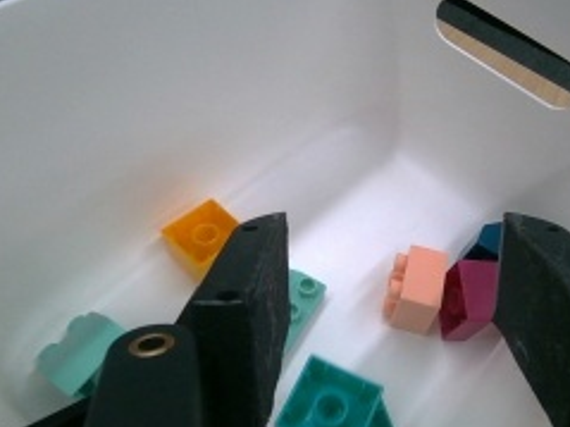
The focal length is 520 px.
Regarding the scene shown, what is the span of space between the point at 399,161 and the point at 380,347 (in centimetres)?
12.2

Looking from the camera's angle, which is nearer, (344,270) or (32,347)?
(32,347)

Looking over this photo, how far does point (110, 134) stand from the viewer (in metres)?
0.216

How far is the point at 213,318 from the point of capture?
0.073m

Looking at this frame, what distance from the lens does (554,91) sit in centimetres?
37.3

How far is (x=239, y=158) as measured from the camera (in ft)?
0.953

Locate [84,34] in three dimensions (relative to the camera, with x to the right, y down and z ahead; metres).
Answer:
(-0.066, -0.059, 0.182)

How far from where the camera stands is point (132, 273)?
0.267m

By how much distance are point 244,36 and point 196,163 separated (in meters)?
0.066

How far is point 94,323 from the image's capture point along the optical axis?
224 mm

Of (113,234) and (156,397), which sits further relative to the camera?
(113,234)

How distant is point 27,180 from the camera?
0.199 metres

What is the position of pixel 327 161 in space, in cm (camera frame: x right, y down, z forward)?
(2.7, -3.2, 31.7)

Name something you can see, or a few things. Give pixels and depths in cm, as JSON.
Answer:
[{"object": "magenta brick", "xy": [471, 299], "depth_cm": 23.5}, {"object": "orange brick", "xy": [199, 230], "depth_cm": 26.2}, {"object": "mint brick", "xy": [77, 354], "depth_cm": 21.3}, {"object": "teal brick", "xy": [330, 411], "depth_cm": 20.7}, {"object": "peach brick", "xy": [418, 289], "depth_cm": 23.6}]

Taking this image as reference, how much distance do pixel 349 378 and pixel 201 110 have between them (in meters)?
0.137

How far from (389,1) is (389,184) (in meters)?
0.103

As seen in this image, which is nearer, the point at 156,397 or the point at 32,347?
the point at 156,397

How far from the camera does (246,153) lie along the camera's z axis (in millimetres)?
292
